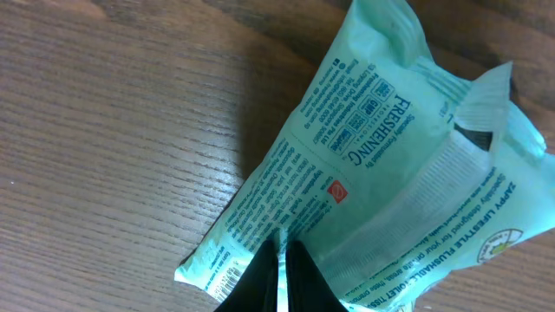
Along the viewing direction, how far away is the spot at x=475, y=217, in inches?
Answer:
around 3.0 in
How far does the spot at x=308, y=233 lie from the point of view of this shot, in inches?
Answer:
around 3.3 in
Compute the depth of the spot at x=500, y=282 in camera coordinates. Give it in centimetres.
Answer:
around 11.4 cm
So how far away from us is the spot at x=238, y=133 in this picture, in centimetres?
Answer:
around 10.7 cm
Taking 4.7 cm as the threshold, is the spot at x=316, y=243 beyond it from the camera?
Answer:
yes
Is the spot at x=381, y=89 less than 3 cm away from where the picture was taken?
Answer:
no
